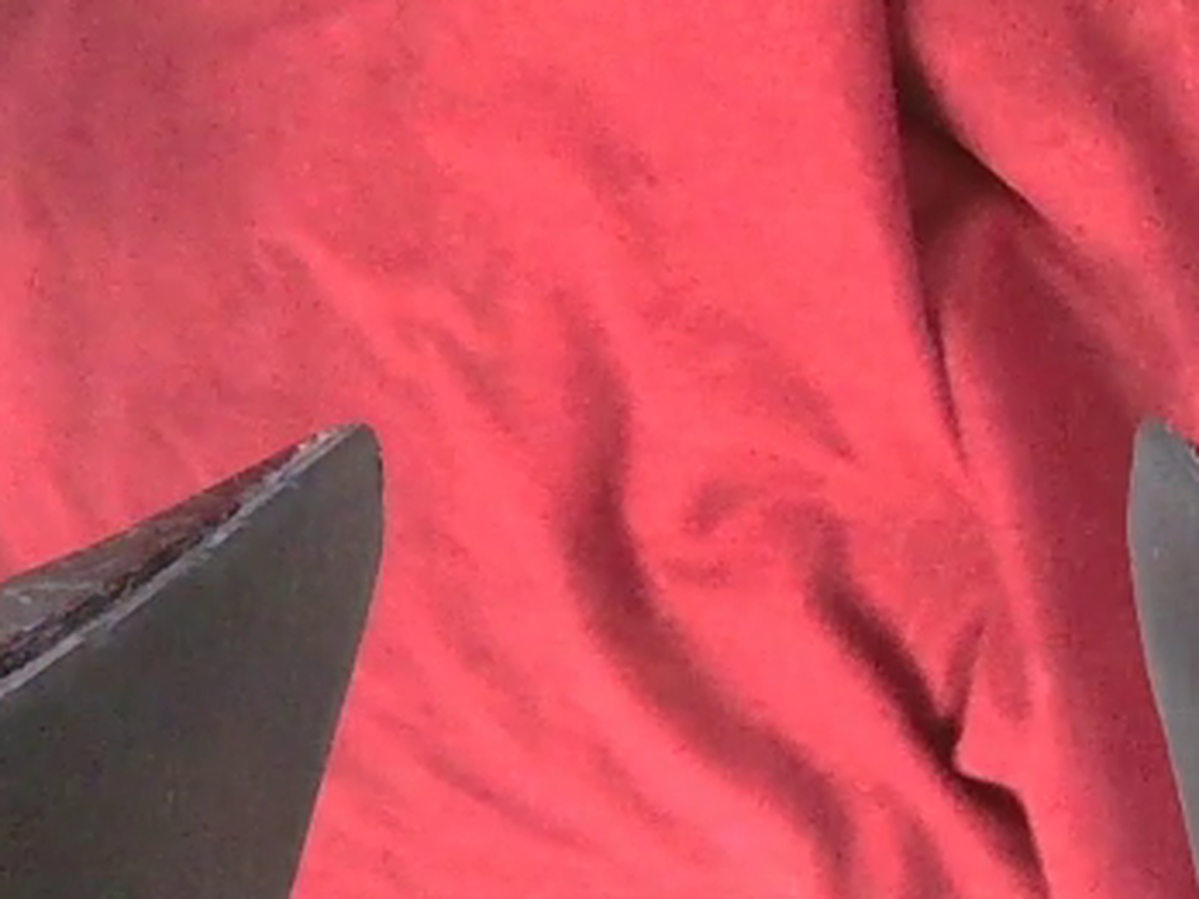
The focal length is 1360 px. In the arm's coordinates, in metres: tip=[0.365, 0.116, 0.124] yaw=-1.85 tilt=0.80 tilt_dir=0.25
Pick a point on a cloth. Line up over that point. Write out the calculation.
Cloth: pixel (742, 8)
Where the gripper would land: (1054, 285)
Gap right in the image ≈ -0.064 m
Gap up in the image ≈ 0.049 m
Image right, in the arm's axes = (cos(yaw), sin(yaw)) = (cos(-1.85), sin(-1.85)) = (-0.276, -0.961)
Image up, in the arm's axes = (-sin(yaw), cos(yaw)) = (0.961, -0.276)
Move = gap right * image right + gap up * image up = -0.064 * (-0.276, -0.961) + 0.049 * (0.961, -0.276) = (0.065, 0.048) m
Target = tip + move = (0.365, 0.116) + (0.065, 0.048) = (0.430, 0.164) m
Distance to move = sqrt(0.065^2 + 0.048^2) = 0.081 m
Lined up before the move (within 0.02 m)? 0.081 >= 0.02, so no
